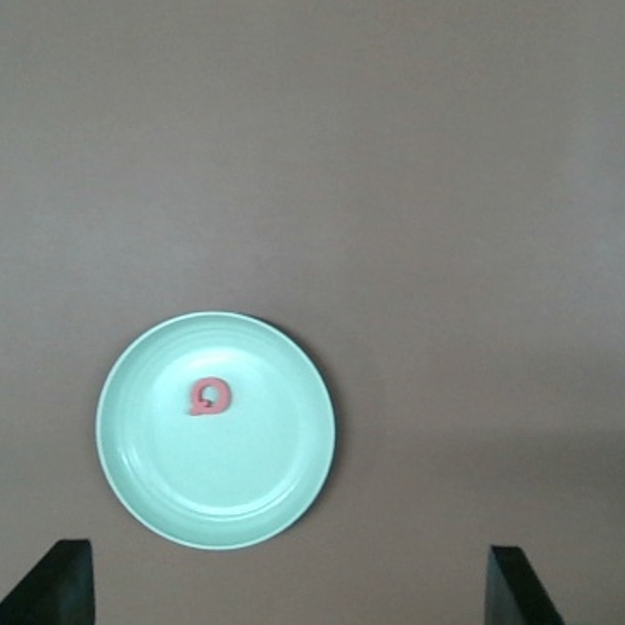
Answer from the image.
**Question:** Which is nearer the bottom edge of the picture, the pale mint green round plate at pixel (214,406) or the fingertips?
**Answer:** the fingertips

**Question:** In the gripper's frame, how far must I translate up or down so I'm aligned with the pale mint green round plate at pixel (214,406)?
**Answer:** down by 41 mm

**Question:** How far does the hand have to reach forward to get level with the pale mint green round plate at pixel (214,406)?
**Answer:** 404 mm

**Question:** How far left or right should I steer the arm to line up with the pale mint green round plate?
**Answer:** left by 91 mm

